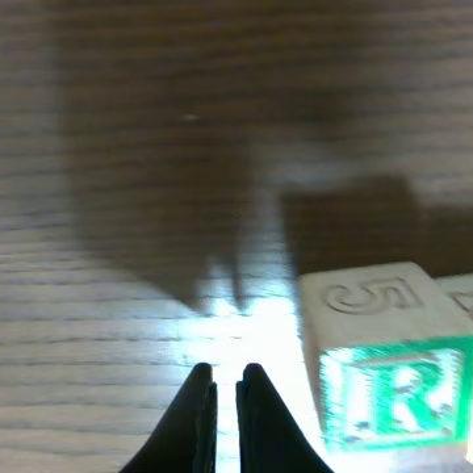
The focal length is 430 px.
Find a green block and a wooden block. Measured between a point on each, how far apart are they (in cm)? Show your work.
Green block: pixel (397, 386), depth ≈ 8.3 cm
Wooden block: pixel (394, 334), depth ≈ 8.2 cm
Gap across the image ≈ 1.1 cm
Depth gap = 8.3 − 8.2 = 0.1 cm
Straight-line distance = √(gap across the image² + depth gap²) = √(1.1² + 0.1²) = 1.1 cm
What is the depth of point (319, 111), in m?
0.093
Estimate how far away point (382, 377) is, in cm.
8.3
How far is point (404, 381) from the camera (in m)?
0.083
